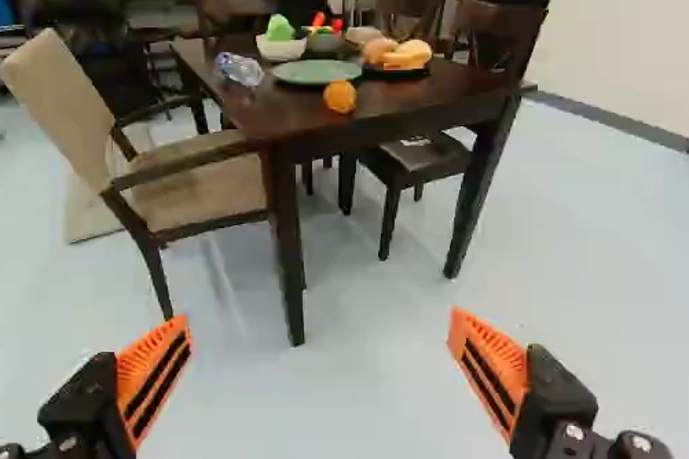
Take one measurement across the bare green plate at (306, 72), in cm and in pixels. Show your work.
Physical span ≈ 25.2 cm
Edge pixels: (271, 72), (362, 72)
Apparent span = 362 - 271 = 91 px
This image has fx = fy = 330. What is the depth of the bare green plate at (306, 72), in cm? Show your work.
Distance = focal length * physical span / apparent span = 330 * 25.2 / 91 = 91.4 cm
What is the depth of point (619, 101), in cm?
252.8
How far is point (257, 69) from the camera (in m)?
0.837
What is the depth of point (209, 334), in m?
1.089
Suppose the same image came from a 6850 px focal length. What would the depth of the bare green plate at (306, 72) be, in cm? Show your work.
Distance = focal length * physical span / apparent span = 6850 * 25.2 / 91 = 1896.9 cm
